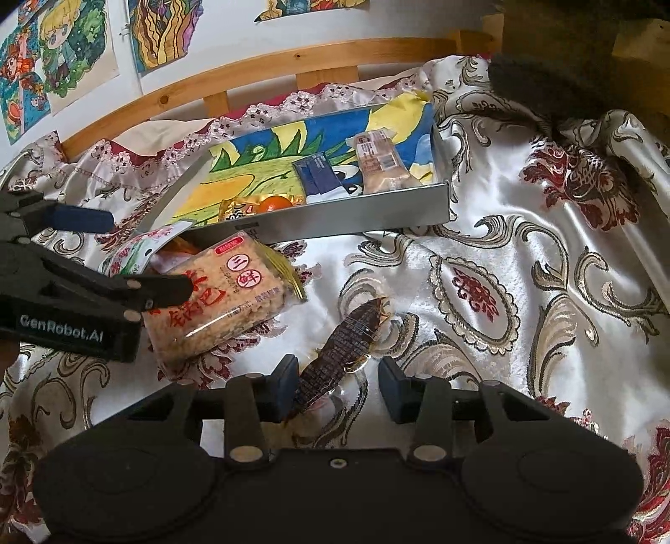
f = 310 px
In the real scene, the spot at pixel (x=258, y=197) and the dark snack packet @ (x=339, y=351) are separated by 0.224 m, point to point.
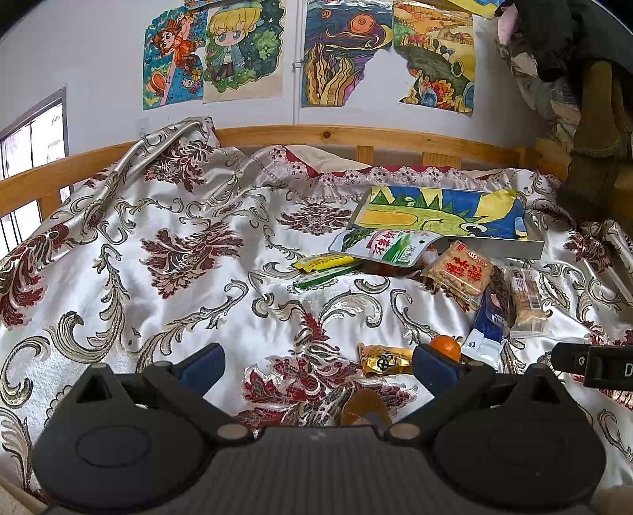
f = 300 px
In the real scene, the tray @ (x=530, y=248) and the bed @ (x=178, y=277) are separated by 0.527 m, point to point.
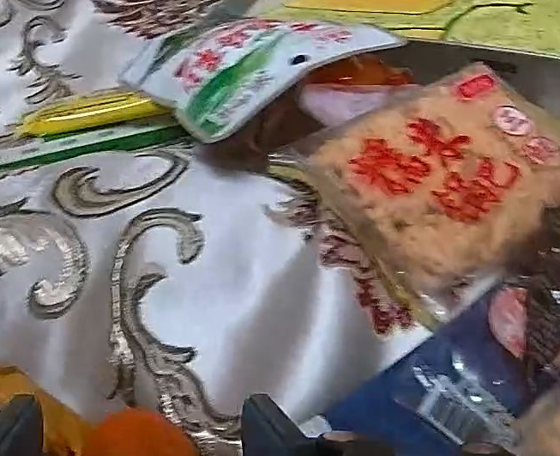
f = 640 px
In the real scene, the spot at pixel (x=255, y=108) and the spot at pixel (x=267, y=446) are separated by 0.148 m, point to point.
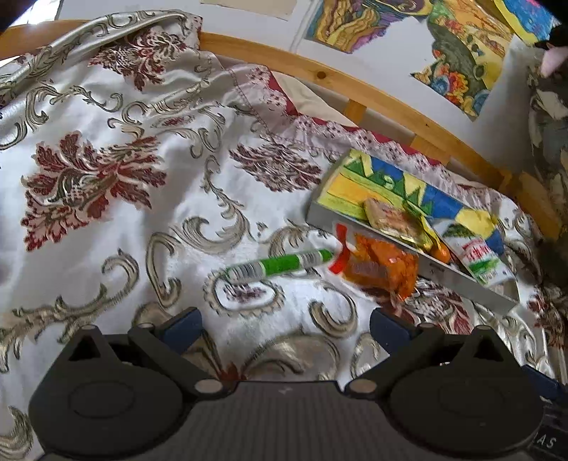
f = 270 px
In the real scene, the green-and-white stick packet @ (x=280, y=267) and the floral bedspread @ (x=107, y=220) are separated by 0.155 m, point to point.
